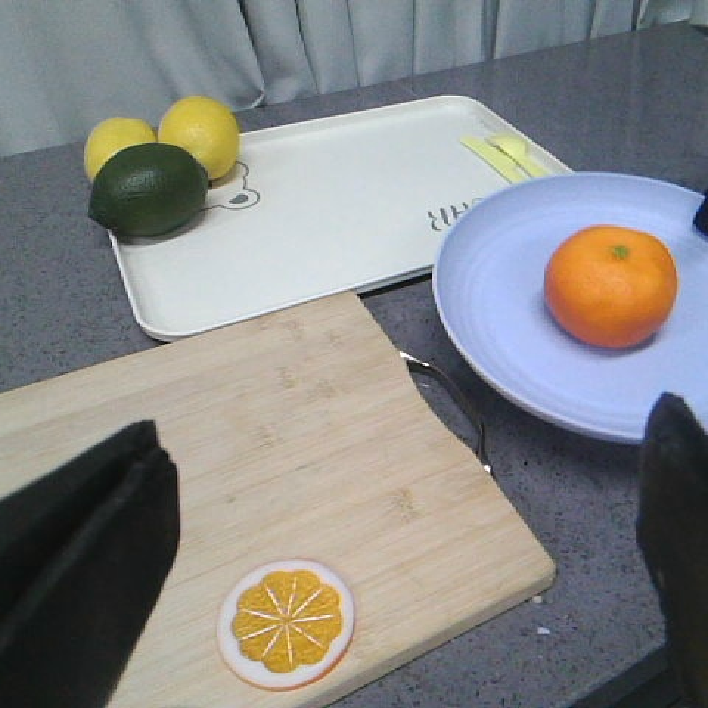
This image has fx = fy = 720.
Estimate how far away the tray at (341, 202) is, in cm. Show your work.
Physical span ≈ 32.6 cm
Edges: (117, 260), (487, 165)
Span in the image = √((487 - 117)² + (260 - 165)²) = 382 px
Distance = focal length × physical span / span in the image = 720 × 32.6 / 382 = 61.4 cm
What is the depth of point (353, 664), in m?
0.304
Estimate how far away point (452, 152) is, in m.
0.683
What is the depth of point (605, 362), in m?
0.455
